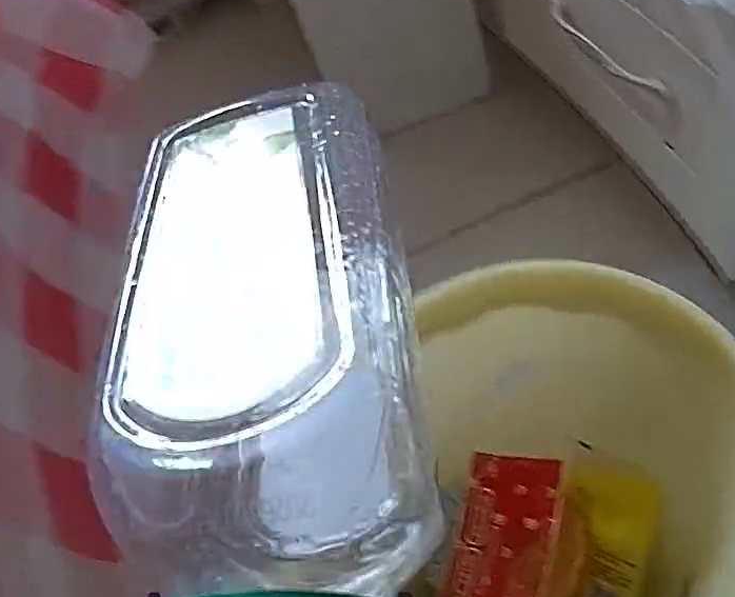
- Give me the range from the camera to pixel 283,270. I need it in cm. No need to be exact. Reply in plain English.
- Roughly 10 centimetres.
- Where along the depth axis is pixel 561,529, counting from the camera? I need it in cm. No need to be exact. Reply in plain English.
- Roughly 39 centimetres from the viewpoint.
- If I drew a straight line from pixel 467,15 to pixel 673,359, how long would it be? I need it in cm. No need to be exact. Reply in plain English.
- Just about 46 centimetres.
- What's the z-distance of pixel 93,177 from the camera? I need it in cm. No need to be exact. Reply in plain English.
- Estimated at 44 centimetres.
- For the log: distance between pixel 283,270 and pixel 513,488? I need it in cm. No need to be exact. Reply in plain English.
- About 35 centimetres apart.
- Who is nearer to the camera, pixel 673,359 or pixel 467,15? Reply in plain English.
- Pixel 673,359 sits closer.
- How far off is pixel 513,488 from whoever took this picture? I need it in cm. No need to be exact. Reply in plain English.
- Its depth is about 41 centimetres.
- pixel 545,247 further than 100 centimetres from cam
- no
